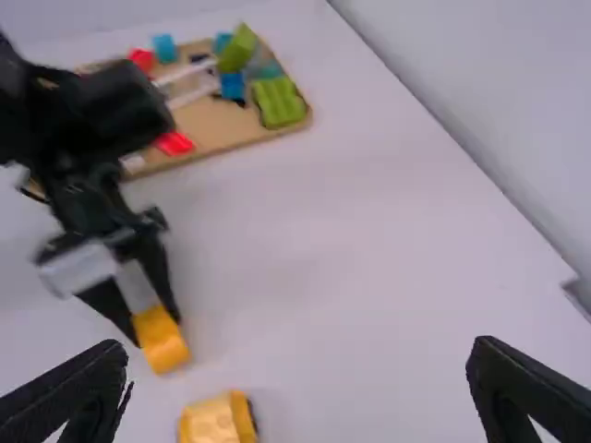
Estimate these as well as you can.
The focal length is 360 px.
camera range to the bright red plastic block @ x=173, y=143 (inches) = 18.6
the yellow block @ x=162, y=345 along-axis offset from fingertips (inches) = 6.2
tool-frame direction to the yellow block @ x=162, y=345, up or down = down
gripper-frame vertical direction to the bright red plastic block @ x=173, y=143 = down
